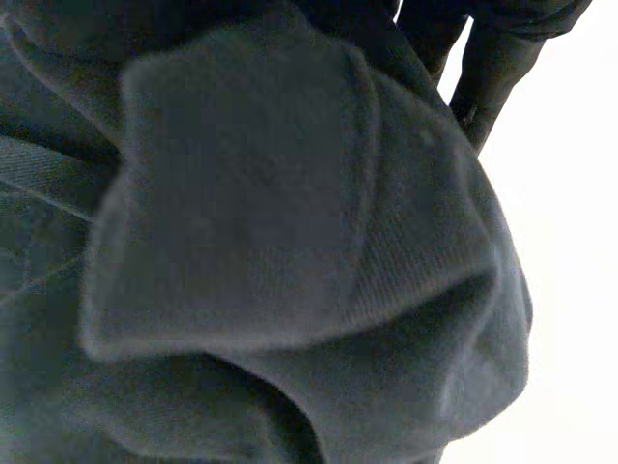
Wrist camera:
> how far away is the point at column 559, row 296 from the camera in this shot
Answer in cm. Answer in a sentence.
The distance from the camera to the point at column 559, row 296 is 47.2 cm.
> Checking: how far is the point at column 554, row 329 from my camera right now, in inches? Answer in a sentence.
From the viewpoint of this photo, the point at column 554, row 329 is 18.2 in away.
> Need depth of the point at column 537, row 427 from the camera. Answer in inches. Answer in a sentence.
The distance between the lens and the point at column 537, row 427 is 17.2 in.
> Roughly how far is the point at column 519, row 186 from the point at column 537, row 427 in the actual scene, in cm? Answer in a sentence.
distance from the point at column 519, row 186 to the point at column 537, row 427 is roughly 30.2 cm
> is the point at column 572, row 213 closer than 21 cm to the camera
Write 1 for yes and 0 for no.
0
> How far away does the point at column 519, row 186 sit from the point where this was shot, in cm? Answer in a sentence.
The point at column 519, row 186 has a depth from the camera of 52.0 cm.
